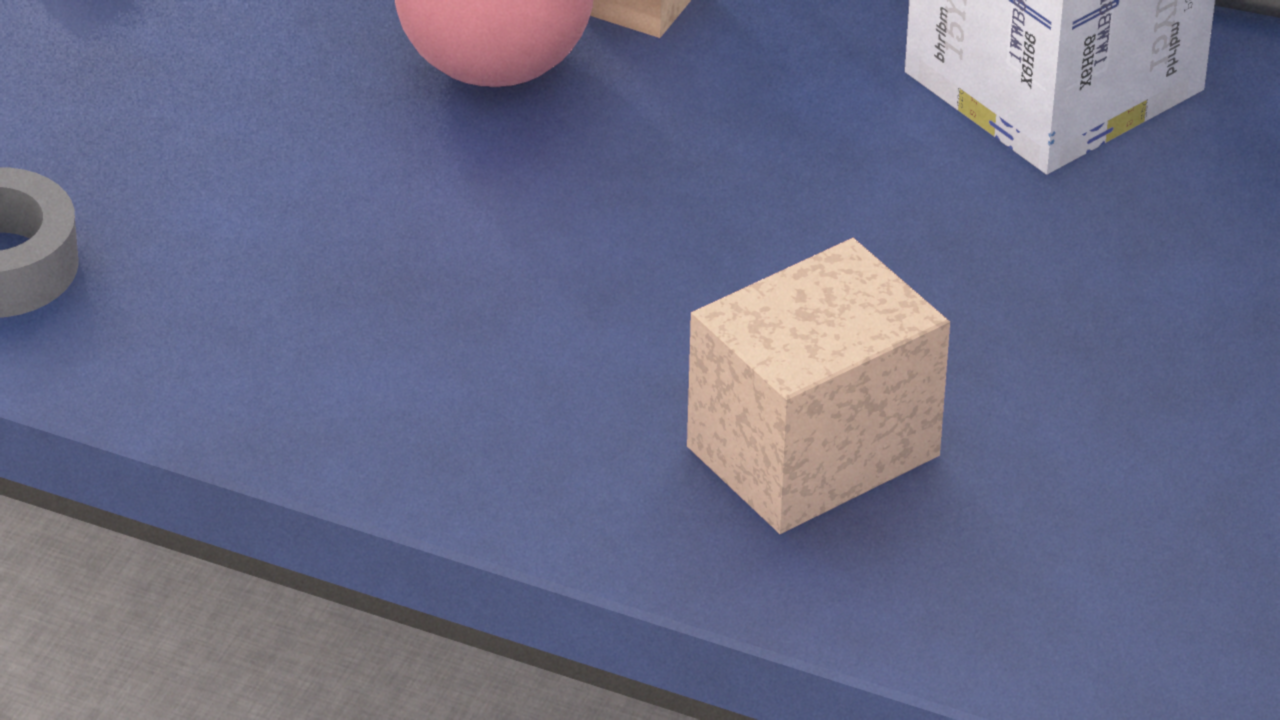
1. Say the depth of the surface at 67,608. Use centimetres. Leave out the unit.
256
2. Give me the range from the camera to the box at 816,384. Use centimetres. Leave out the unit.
139
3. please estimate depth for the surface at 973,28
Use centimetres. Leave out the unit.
155
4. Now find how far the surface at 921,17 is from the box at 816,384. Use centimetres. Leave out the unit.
22
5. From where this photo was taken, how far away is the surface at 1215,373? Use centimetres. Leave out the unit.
148
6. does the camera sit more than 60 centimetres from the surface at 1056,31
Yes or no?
yes
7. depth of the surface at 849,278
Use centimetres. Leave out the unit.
143
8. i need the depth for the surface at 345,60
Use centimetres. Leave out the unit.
160
